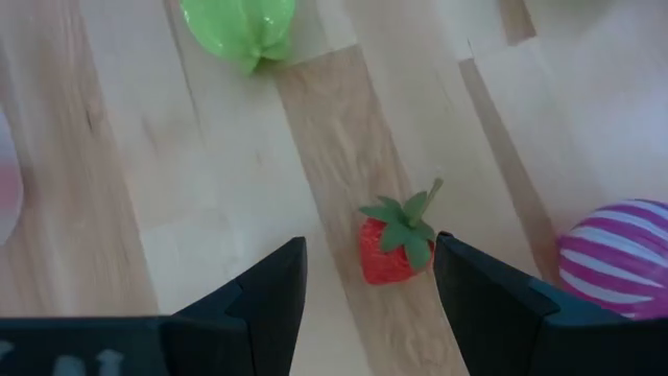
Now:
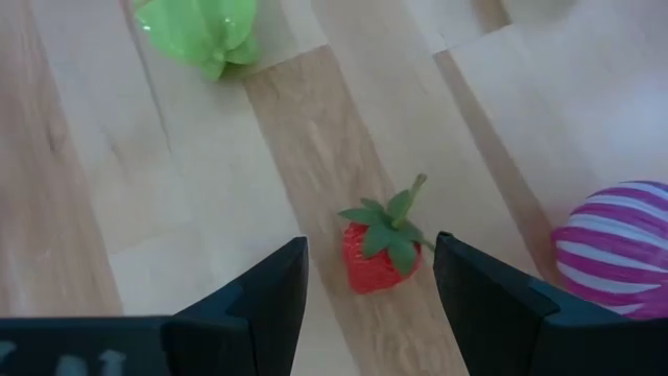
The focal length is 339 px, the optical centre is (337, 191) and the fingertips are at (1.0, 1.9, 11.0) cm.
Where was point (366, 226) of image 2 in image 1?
[384, 223]
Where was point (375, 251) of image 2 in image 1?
[391, 246]
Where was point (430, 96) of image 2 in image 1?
[452, 102]
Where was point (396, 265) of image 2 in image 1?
[410, 261]
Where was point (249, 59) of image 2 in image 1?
[283, 55]
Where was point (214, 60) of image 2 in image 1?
[251, 55]
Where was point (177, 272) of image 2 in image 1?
[203, 252]
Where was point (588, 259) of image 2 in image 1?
[589, 269]
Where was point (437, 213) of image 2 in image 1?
[450, 214]
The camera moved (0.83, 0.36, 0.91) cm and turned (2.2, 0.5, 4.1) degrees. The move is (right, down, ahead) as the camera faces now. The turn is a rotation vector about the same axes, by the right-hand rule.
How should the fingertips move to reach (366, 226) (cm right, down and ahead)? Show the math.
In image 1: (384, 223)
Lens distortion: small
Corrected for the turn = (384, 223) rotated by (-2.2, -0.5, -4.1) degrees = (384, 233)
Disparity in x = 384 − 366 = 18 px
Pixels from centre = 384 − 337 = 47 px
Depth = (focal length × move right − pixels from centre × move ahead) / disparity = (339 × 0.83 − 47 × 0.91) / 18 = (281.37 − 42.77) / 18 = 238.6 / 18 = 13.3 cm
Right of the camera = (x − centre x) × depth / focal length = (366 − 337) × 13.3 / 339 = 1.1 cm
Down from the camera = (y − centre y) × depth / focal length = (226 − 191) × 13.3 / 339 = 1.4 cm
From the fingertips = (right, down, depth) − fingertips = (1.1, 1.4, 13.3) − (1.0, 1.9, 11.0) = (0.1, -0.5, 2.3) cm
Between the fingers? no
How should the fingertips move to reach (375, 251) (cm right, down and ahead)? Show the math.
In image 1: (391, 246)
Lens distortion: small
Corrected for the turn = (391, 246) rotated by (-2.2, -0.5, -4.1) degrees = (393, 255)
Disparity in x = 393 − 375 = 18 px
Pixels from centre = 393 − 337 = 56 px
Depth = (focal length × move right − pixels from centre × move ahead) / disparity = (339 × 0.83 − 56 × 0.91) / 18 = (281.37 − 50.96) / 18 = 230.41 / 18 = 12.8 cm
Right of the camera = (x − centre x) × depth / focal length = (375 − 337) × 12.8 / 339 = 1.4 cm
Down from the camera = (y − centre y) × depth / focal length = (251 − 191) × 12.8 / 339 = 2.3 cm
From the fingertips = (right, down, depth) − fingertips = (1.4, 2.3, 12.8) − (1.0, 1.9, 11.0) = (0.4, 0.4, 1.8) cm
Between the fingers? no
